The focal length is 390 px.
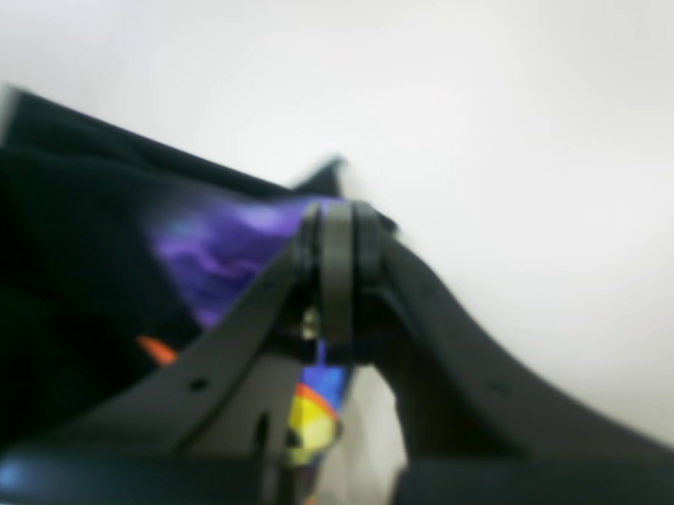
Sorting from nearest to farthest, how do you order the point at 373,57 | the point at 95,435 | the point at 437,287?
the point at 95,435, the point at 437,287, the point at 373,57

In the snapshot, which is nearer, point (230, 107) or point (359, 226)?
point (359, 226)

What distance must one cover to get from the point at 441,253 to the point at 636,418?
0.12 m

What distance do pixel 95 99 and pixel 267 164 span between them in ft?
0.34

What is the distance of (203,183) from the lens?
204 mm

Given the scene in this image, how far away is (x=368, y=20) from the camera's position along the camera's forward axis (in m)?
0.20

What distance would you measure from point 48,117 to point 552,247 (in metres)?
0.28

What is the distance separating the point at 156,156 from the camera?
0.680 ft

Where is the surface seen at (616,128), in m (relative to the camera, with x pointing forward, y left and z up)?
(0.183, -0.136, 0.060)

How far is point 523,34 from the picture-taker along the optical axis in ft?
0.61

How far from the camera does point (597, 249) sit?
0.18 meters

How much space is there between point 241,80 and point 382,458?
0.21m

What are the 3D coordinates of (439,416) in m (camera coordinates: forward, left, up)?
(0.065, -0.017, -0.028)

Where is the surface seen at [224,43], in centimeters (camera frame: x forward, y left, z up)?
(20.3, 5.9, 11.0)

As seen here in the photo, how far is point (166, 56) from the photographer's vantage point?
0.21m

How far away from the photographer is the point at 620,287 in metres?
0.18

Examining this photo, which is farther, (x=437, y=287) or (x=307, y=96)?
(x=307, y=96)

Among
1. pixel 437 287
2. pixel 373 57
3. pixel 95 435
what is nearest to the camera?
pixel 95 435

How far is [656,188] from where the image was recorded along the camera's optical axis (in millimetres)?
181

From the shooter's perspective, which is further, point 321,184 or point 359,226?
point 321,184

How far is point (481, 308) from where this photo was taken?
0.19m

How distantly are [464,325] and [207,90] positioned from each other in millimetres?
190

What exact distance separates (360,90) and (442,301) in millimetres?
150
